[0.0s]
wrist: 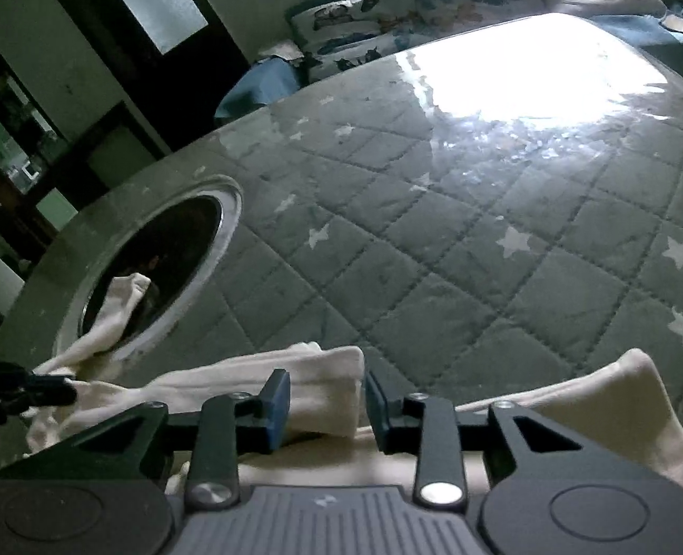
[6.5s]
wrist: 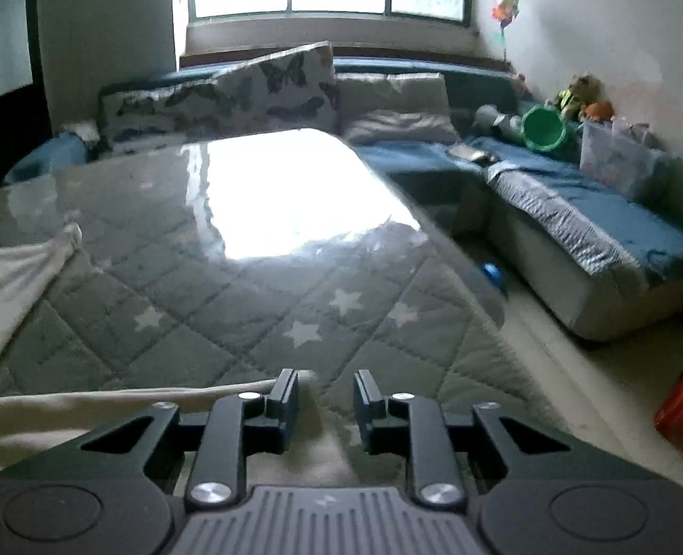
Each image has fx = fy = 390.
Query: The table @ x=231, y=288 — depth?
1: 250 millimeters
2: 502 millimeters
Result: 1
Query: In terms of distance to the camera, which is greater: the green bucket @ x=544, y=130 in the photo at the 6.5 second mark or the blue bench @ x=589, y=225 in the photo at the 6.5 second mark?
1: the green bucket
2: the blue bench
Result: 1
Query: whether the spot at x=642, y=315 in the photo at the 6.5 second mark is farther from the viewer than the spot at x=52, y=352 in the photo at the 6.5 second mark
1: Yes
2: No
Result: 1
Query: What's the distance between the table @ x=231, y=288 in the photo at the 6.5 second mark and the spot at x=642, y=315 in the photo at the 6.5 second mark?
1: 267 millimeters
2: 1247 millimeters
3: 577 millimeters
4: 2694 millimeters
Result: 2
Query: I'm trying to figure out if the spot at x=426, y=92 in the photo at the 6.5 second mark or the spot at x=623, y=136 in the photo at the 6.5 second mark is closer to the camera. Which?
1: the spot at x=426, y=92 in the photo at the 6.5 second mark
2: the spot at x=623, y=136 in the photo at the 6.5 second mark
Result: 2
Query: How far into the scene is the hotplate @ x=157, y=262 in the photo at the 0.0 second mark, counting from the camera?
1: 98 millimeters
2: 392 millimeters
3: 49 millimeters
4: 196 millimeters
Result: 2
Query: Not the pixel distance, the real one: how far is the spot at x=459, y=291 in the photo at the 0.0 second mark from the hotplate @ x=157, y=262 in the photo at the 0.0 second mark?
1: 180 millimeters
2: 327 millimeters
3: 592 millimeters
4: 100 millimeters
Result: 2
